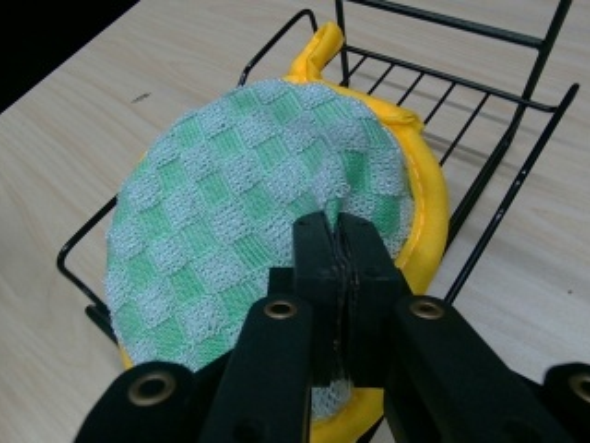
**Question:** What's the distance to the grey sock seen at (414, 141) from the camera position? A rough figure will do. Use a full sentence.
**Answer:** This image doesn't seem to have a grey sock in it.

**Question:** Which one is more in the foreground, point (15, 244) or the round pot holder seen at (255, 213)? Tell me briefly.
**Answer:** Pretty sure it's the round pot holder seen at (255, 213).

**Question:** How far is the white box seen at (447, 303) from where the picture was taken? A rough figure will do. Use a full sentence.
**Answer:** I can't answer that: there isn't a white box in the photo.

**Question:** Report the depth value at point (330, 237). A rough figure will do. Tell me briefly.
**Answer:** The camera is 10 cm from point (330, 237).

